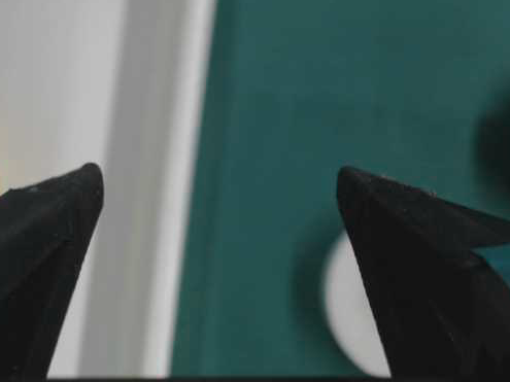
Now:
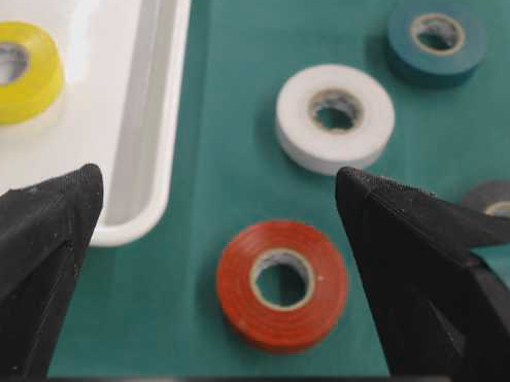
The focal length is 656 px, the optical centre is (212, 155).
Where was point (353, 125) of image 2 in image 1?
hidden
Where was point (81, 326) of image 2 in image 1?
out of view
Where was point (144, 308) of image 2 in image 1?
out of view
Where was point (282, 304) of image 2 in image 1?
out of view
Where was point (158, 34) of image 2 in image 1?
[150, 115]
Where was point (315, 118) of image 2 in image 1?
hidden
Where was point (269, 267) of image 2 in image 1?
out of view
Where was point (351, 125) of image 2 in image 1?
hidden
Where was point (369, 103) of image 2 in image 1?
hidden
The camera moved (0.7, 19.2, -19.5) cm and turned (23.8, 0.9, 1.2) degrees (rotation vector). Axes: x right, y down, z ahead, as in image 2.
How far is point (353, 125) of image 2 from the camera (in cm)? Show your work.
Same point in image 1: hidden, so can't triangulate
Depth: about 43.4 cm
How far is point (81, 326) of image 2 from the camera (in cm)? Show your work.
Same point in image 1: out of view, so can't triangulate
Depth: about 37.3 cm
